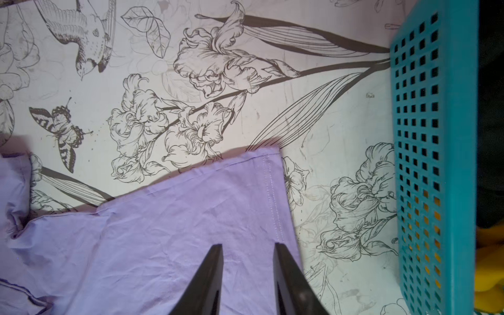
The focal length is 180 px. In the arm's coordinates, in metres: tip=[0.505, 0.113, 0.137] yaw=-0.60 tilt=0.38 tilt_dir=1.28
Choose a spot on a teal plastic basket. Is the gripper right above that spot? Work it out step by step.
Teal plastic basket: at (434, 44)
Going straight down, the gripper lands at: (260, 188)
Gap right in the image ≈ 0.114 m
Gap up in the image ≈ 0.115 m
Image right, in the arm's axes = (cos(yaw), sin(yaw)) = (cos(-0.60), sin(-0.60)) = (0.825, -0.565)
Image up, in the arm's axes = (-sin(yaw), cos(yaw)) = (0.565, 0.825)
Move = gap right × image right + gap up × image up = 0.114 × (0.825, -0.565) + 0.115 × (0.565, 0.825) = (0.159, 0.030) m
Goal = tip + move = (0.505, 0.113) + (0.159, 0.030) = (0.664, 0.143) m
Length of the move = √(0.159² + 0.030²) = 0.162 m
Lined up (within 0.02 m)? 0.162 ≥ 0.02, so no
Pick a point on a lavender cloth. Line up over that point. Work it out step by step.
Lavender cloth: at (116, 260)
Going straight down, the gripper lands at: (260, 188)
Gap right in the image ≈ -0.208 m
Gap up in the image ≈ -0.111 m
Image right, in the arm's axes = (cos(yaw), sin(yaw)) = (cos(-0.60), sin(-0.60)) = (0.825, -0.565)
Image up, in the arm's axes = (-sin(yaw), cos(yaw)) = (0.565, 0.825)
Move = gap right × image right + gap up × image up = -0.208 × (0.825, -0.565) + (-0.111) × (0.565, 0.825) = (-0.234, 0.026) m
Goal = tip + move = (0.505, 0.113) + (-0.234, 0.026) = (0.271, 0.139) m
Length of the move = √((-0.234)² + 0.026²) = 0.235 m
Lined up to begin with (within 0.02 m)? 0.235 ≥ 0.02, so no
